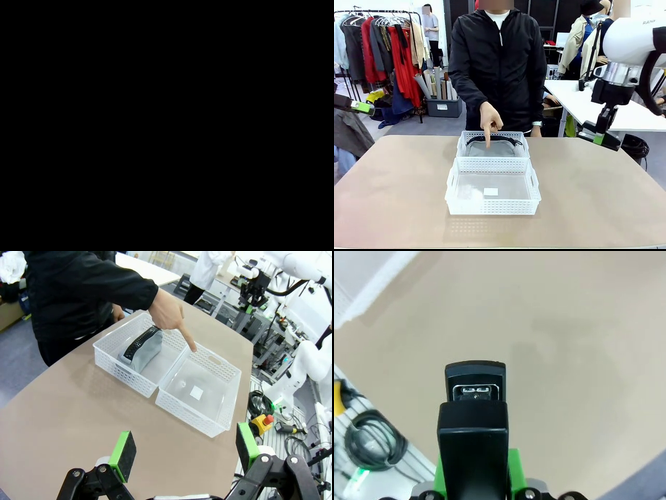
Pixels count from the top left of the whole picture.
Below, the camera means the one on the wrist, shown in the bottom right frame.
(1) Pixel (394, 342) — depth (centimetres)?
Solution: 36.1cm.
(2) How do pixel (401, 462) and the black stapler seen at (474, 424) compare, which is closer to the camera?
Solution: The black stapler seen at (474, 424).
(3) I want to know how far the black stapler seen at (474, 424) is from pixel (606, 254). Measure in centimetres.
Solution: 33.4cm.
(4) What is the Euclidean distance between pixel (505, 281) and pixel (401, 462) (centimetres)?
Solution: 45.5cm.
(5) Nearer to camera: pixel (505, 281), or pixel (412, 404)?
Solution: Pixel (505, 281).
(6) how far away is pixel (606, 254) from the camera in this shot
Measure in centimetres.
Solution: 32.0cm.
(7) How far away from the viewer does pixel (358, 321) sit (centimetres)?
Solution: 35.2cm.
